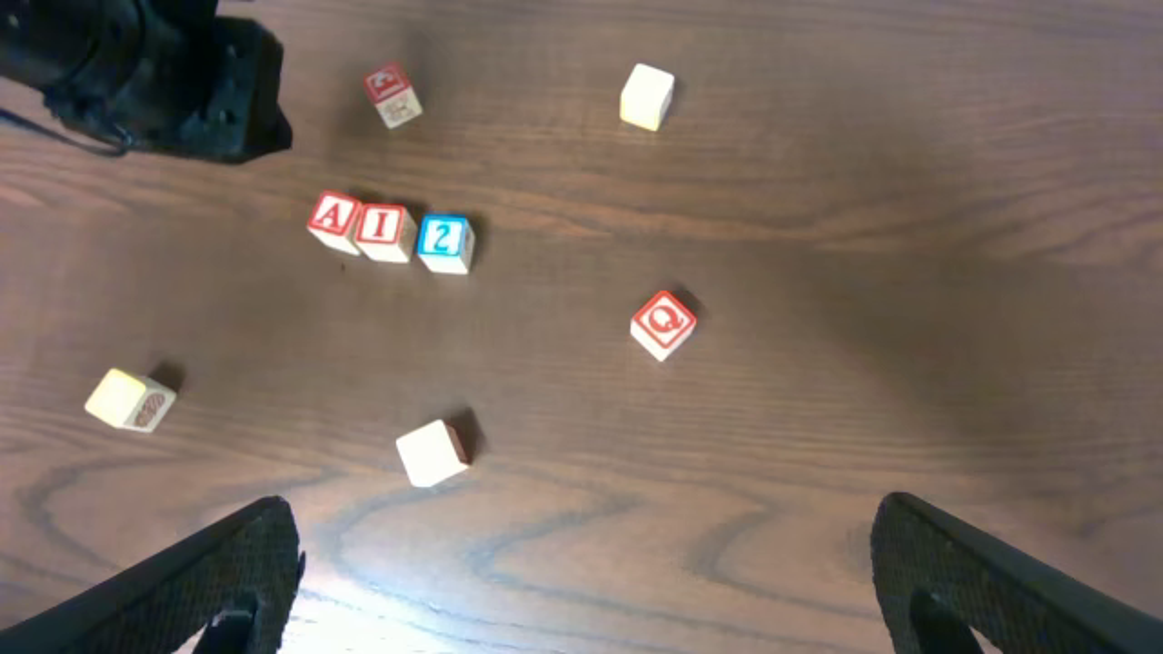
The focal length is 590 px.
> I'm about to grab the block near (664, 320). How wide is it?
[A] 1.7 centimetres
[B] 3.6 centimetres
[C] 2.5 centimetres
B
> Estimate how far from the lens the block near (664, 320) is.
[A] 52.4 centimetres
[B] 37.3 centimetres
B
